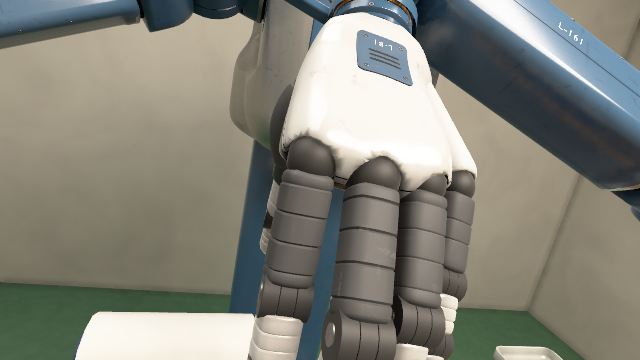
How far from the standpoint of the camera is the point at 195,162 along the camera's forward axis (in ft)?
5.754

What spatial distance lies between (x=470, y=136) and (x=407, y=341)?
2.070m

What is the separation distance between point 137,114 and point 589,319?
8.923ft

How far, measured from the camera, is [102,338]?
1.080 ft

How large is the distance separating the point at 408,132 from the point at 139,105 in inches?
68.53

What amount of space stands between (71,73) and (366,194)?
72.73 inches

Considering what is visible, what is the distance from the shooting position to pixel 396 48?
215 millimetres

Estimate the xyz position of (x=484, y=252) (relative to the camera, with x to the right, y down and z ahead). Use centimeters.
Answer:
(106.2, 46.8, 226.7)

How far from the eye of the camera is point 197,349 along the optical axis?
345 millimetres

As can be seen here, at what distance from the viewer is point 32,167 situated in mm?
1617

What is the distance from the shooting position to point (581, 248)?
2.168 meters

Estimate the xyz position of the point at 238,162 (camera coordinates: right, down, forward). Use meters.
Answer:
(-0.417, -0.090, 1.796)

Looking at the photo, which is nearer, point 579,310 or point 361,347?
point 361,347

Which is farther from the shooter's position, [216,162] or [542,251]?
[542,251]

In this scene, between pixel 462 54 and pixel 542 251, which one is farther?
pixel 542 251

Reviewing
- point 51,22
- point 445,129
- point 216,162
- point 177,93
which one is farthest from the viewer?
point 216,162

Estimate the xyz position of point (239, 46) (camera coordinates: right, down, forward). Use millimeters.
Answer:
(-378, -626, 1647)

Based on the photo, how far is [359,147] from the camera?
6.04 inches

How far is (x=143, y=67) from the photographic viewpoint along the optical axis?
159.3 cm

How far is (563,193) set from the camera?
226.1 cm

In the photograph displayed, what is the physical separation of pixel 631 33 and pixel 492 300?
1822mm

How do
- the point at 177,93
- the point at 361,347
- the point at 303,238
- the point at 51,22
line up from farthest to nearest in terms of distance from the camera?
the point at 177,93, the point at 51,22, the point at 303,238, the point at 361,347

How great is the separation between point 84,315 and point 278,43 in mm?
1709
